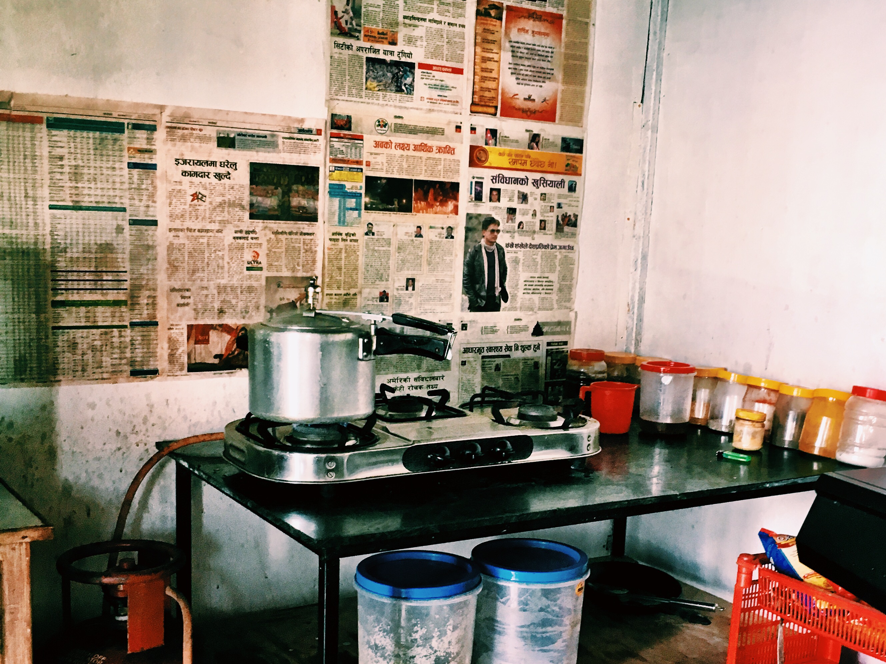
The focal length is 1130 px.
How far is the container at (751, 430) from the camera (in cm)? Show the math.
Edge pixels: (748, 410), (748, 452)
True size ~ 9.2 cm
Size in the image = 452 - 410 = 42 px
Distance from the camera = focal length * true size / size in the image = 1130 * 9.2 / 42 = 247.5 cm
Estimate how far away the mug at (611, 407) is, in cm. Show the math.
Edge pixels: (580, 395), (635, 395)
True size ~ 12.6 cm
Size in the image = 635 - 580 = 55 px
Distance from the camera = focal length * true size / size in the image = 1130 * 12.6 / 55 = 258.9 cm
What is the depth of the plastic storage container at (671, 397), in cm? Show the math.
Edge pixels: (667, 360), (667, 434)
True size ~ 17.1 cm
Size in the image = 434 - 360 = 74 px
Distance from the camera = focal length * true size / size in the image = 1130 * 17.1 / 74 = 261.1 cm
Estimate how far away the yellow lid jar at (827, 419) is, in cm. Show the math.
Edge pixels: (833, 389), (816, 454)
True size ~ 14.7 cm
Size in the image = sqrt((833 - 816)**2 + (454 - 389)**2) = 67 px
Distance from the camera = focal length * true size / size in the image = 1130 * 14.7 / 67 = 247.9 cm
